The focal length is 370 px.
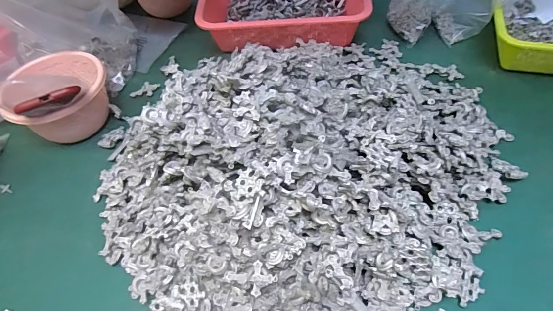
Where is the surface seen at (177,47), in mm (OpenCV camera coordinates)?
(-194, -212, 716)

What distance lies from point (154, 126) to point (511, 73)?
57.7 centimetres

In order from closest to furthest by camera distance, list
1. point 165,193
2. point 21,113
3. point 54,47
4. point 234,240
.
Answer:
1. point 234,240
2. point 165,193
3. point 21,113
4. point 54,47

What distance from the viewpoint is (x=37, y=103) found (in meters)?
0.465

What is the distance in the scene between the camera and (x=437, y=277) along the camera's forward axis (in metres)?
0.384

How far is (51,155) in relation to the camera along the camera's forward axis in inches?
22.36

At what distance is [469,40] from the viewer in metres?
0.666

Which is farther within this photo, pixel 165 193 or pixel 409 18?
pixel 409 18

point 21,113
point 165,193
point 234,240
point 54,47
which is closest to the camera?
point 234,240

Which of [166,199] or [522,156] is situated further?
[522,156]

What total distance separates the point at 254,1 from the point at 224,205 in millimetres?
529

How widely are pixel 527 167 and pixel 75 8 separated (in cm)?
75.1

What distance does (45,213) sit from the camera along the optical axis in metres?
0.513

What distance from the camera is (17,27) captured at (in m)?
0.592

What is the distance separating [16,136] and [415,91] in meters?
0.623

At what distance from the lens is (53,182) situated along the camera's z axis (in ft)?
1.787

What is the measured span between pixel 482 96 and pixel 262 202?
41.2 cm

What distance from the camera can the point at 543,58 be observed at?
1.981 ft

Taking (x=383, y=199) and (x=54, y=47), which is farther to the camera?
(x=54, y=47)

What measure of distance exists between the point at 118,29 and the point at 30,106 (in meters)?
0.279

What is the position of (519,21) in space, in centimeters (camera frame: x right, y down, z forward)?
(45.6, -25.2, 68.7)

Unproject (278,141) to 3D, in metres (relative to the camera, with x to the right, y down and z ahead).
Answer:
(0.002, -0.015, 0.396)

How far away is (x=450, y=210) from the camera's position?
0.443 meters
